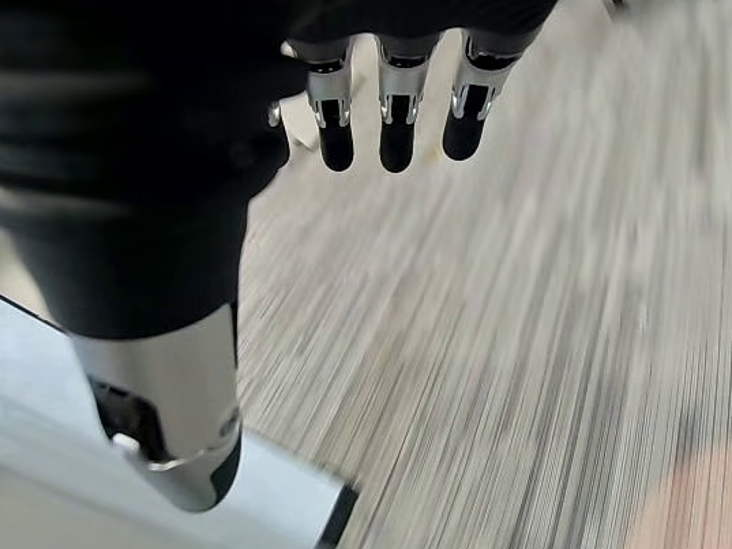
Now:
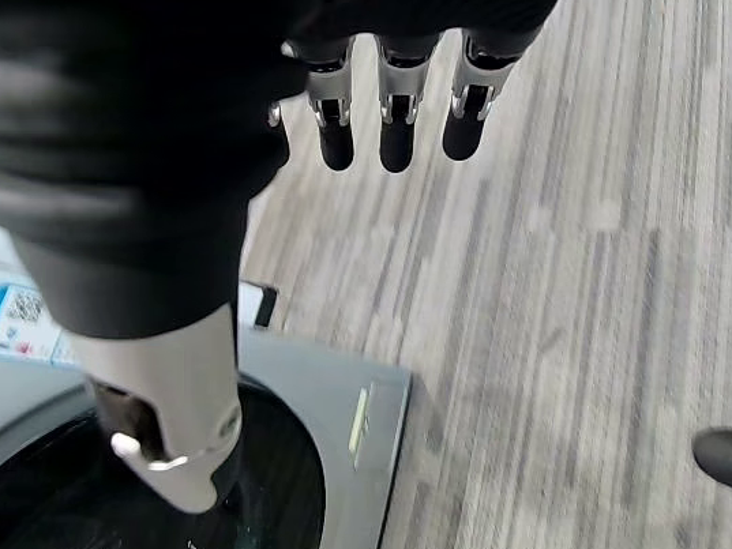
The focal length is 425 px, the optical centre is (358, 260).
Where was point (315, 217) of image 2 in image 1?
[404, 392]
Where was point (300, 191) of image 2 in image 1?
[390, 356]
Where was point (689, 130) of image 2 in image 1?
out of view
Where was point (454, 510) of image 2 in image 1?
out of view
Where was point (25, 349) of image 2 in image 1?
out of view
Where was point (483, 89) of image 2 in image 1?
on the gripper
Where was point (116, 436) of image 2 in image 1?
on the gripper
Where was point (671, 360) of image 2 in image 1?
out of view
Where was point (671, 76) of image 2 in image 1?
out of view
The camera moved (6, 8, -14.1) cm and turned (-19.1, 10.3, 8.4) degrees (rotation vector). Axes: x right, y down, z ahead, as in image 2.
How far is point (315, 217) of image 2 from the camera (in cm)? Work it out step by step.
In image 1: (404, 392)
Lens distortion: small
With the camera's turn undone = (404, 392) rotated by (19.1, -10.3, -8.4) degrees = (334, 244)
Shift in y = 244 - 217 = 27 px
Pixels from centre = 244 - 260 = -16 px
Depth = (focal length × move down - pixels from centre × move ahead) / shift = (425 × 8 - (-16) × (-14.1)) / 27 = (3400 - 225.6) / 27 = 3174.4 / 27 = 117.6 cm
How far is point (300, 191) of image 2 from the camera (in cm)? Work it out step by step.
In image 1: (390, 356)
Lens distortion: small
With the camera's turn undone = (390, 356) rotated by (19.1, -10.3, -8.4) degrees = (316, 213)
Shift in y = 213 - 191 = 22 px
Pixels from centre = 213 - 260 = -47 px
Depth = (focal length × move down - pixels from centre × move ahead) / shift = (425 × 8 - (-47) × (-14.1)) / 22 = (3400 - 662.7) / 22 = 2737.3 / 22 = 124.4 cm
